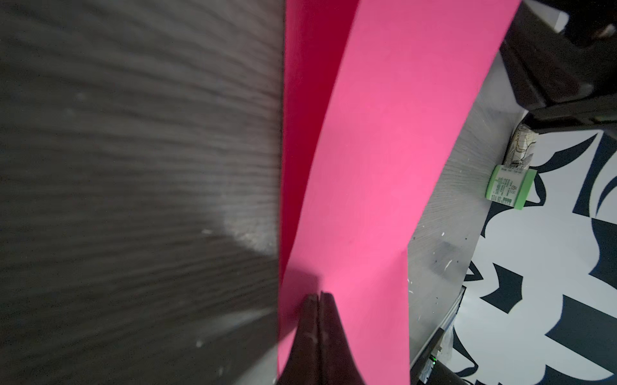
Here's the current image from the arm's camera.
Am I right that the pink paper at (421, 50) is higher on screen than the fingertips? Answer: yes
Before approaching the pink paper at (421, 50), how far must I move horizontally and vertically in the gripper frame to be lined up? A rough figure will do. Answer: right 1 inch and up 4 inches
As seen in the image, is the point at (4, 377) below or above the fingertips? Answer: below
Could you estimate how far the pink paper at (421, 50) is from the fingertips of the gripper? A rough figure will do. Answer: 4 inches
